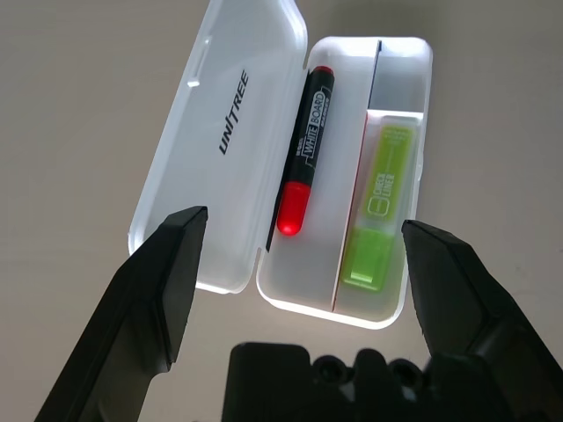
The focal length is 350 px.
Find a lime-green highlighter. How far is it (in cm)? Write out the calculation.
Pixel: (368, 248)
Opposite edges: (362, 198), (400, 206)
Apparent size = √((400 − 362)² + (206 − 198)²) = 39 px
Actual size ≈ 2.3 cm
Distance from the camera = focal length × actual size / apparent size = 350 × 2.3 / 39 = 20.6 cm
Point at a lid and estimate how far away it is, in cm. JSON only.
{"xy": [222, 151], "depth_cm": 19.7}
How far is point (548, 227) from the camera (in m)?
0.200
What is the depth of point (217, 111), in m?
0.192
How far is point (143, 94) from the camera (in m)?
0.312
